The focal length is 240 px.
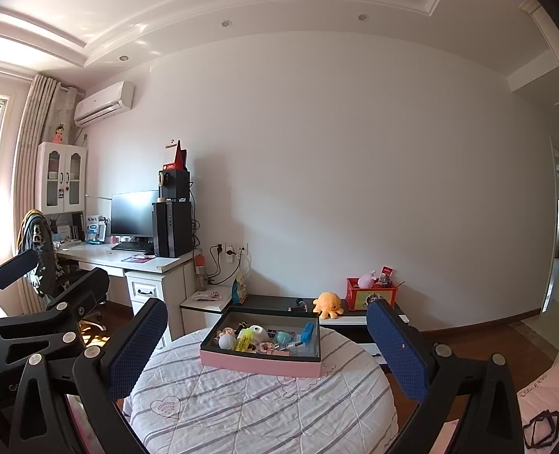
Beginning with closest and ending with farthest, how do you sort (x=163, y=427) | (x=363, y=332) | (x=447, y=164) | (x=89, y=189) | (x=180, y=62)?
(x=163, y=427) < (x=363, y=332) < (x=447, y=164) < (x=180, y=62) < (x=89, y=189)

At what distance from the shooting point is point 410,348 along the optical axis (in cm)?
7.6

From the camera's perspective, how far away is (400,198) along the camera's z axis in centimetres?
159.7

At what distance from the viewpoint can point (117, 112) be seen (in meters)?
1.780

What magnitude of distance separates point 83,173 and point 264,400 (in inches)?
107.71

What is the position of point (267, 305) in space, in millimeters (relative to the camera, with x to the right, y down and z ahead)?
(-77, 537, 1574)

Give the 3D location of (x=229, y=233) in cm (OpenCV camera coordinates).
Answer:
(-37.0, 4.6, 175.5)

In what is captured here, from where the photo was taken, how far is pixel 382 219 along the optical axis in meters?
1.624

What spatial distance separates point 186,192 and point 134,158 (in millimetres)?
762

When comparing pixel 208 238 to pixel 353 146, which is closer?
pixel 353 146

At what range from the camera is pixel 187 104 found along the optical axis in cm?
172.2

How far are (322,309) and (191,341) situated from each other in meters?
0.999

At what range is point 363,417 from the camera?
322 mm

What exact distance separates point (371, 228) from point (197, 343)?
141.7cm

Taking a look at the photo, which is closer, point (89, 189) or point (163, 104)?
point (163, 104)

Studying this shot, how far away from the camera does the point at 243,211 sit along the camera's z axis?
173.2 cm

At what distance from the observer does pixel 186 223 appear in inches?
63.06

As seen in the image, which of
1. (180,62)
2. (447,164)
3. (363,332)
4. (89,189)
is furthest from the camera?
(89,189)

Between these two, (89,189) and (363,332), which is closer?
(363,332)

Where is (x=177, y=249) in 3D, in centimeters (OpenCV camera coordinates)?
(-68.2, 14.8, 148.9)

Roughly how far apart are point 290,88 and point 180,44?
1161 mm

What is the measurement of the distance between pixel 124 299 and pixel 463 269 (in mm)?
3203

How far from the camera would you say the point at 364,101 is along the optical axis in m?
1.571
